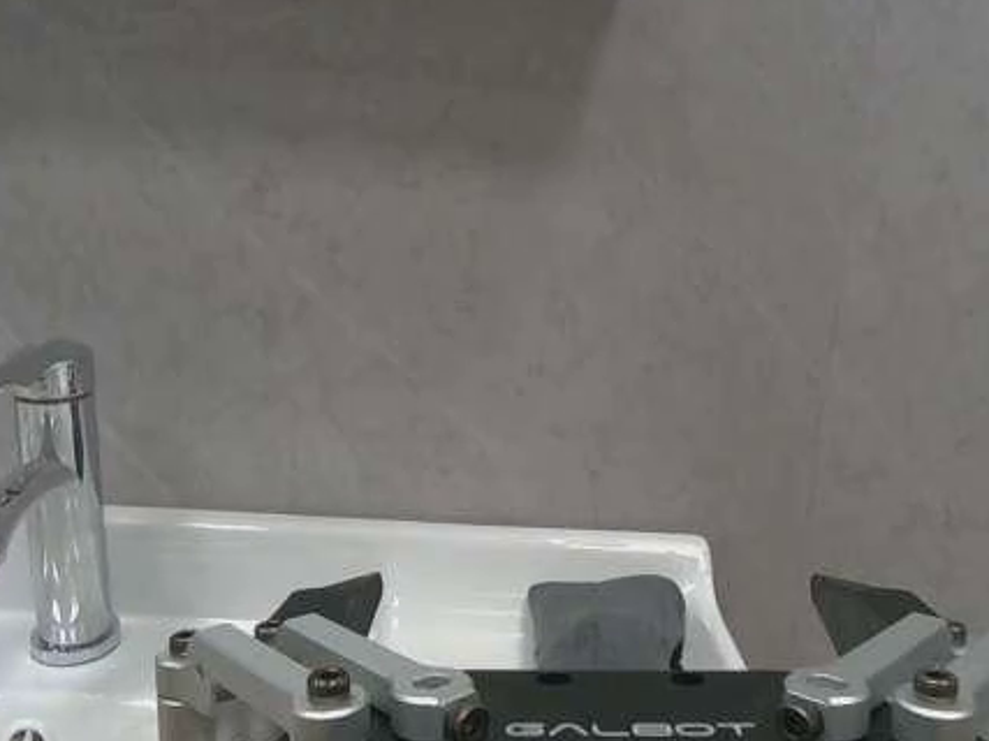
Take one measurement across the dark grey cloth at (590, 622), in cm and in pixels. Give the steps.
Real span ≈ 9.1 cm
Endpoints: (534, 624), (684, 621)
Span in the image = √((684 − 534)² + (624 − 621)²) = 150 px
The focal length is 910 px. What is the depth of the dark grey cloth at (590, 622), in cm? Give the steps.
Depth = focal length × real span ÷ span in the image = 910 × 9.1 ÷ 150 = 55.2 cm
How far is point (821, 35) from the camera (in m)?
0.572
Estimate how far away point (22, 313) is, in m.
0.572
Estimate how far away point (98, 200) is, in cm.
56.1
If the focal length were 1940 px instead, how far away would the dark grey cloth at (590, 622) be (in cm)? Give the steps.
Depth = focal length × real span ÷ span in the image = 1940 × 9.1 ÷ 150 = 117.7 cm
